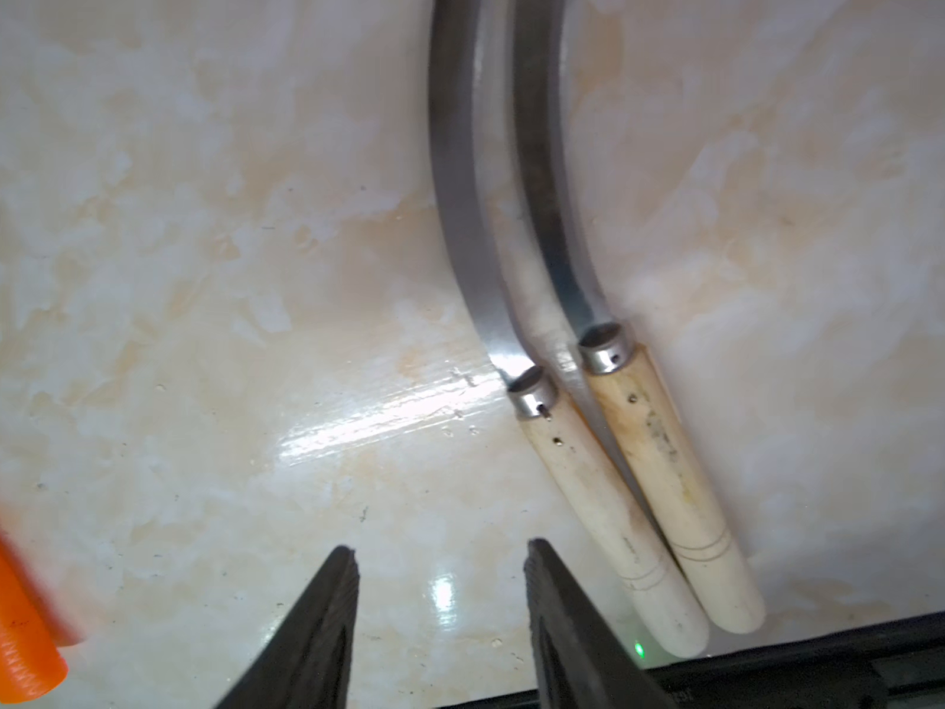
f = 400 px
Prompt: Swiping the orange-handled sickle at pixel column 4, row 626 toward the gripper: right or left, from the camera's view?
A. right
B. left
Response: A. right

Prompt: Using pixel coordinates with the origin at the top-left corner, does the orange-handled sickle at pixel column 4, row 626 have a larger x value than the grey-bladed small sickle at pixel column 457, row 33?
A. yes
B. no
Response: B. no

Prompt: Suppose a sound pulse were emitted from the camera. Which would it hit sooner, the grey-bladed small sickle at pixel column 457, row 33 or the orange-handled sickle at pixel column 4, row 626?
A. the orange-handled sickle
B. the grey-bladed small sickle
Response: B. the grey-bladed small sickle

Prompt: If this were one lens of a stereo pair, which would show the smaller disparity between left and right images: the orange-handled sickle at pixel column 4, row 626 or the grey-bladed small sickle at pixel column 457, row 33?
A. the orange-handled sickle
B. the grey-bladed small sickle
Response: A. the orange-handled sickle

